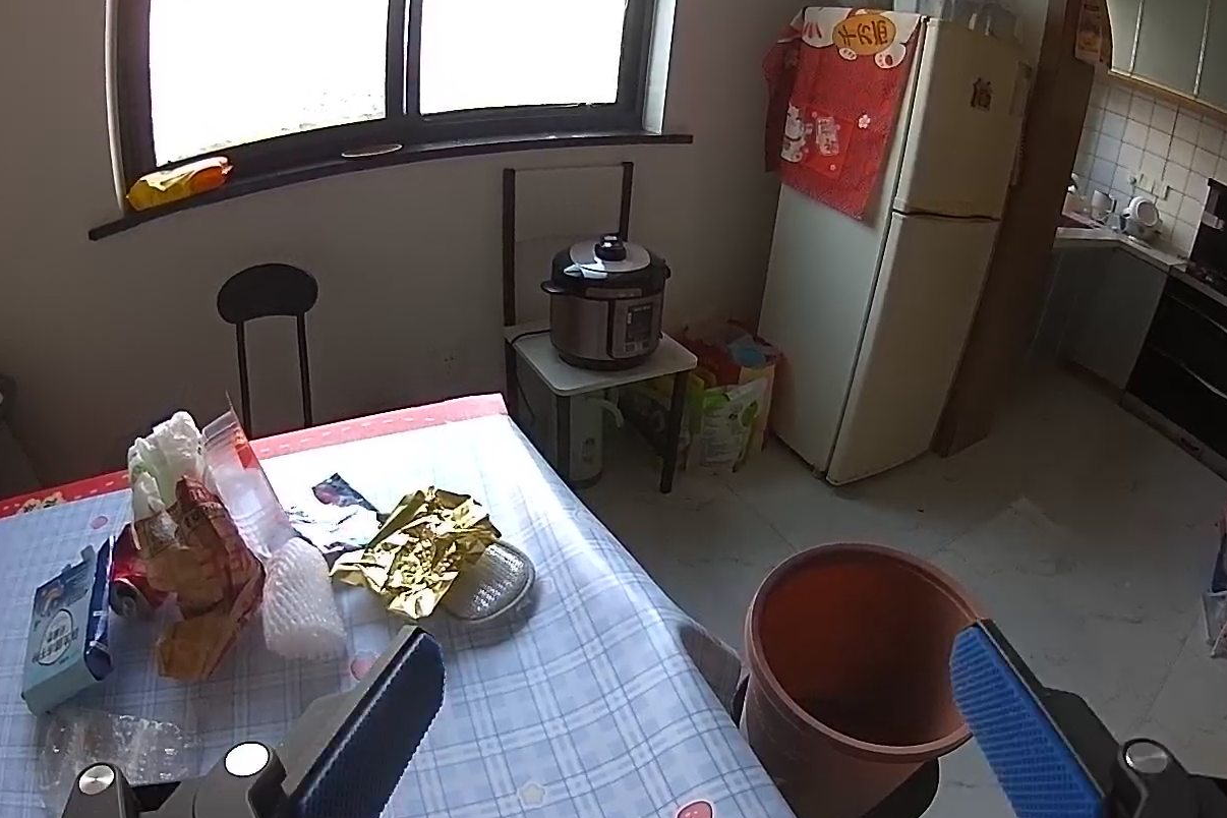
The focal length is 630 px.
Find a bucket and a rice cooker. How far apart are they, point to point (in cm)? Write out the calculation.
Bucket: pixel (851, 627), depth ≈ 67.7 cm
Rice cooker: pixel (602, 287), depth ≈ 131.7 cm
Difference across the image ≈ 66.6 cm
Depth difference = 131.7 - 67.7 = 64.0 cm
Distance = √(difference across the image² + depth difference²) = √(66.6² + 64.0²) = 92.4 cm
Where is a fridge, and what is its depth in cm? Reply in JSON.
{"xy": [874, 301], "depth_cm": 153.7}
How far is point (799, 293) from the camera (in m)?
1.768
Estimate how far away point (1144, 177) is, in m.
2.599
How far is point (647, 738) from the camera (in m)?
0.400
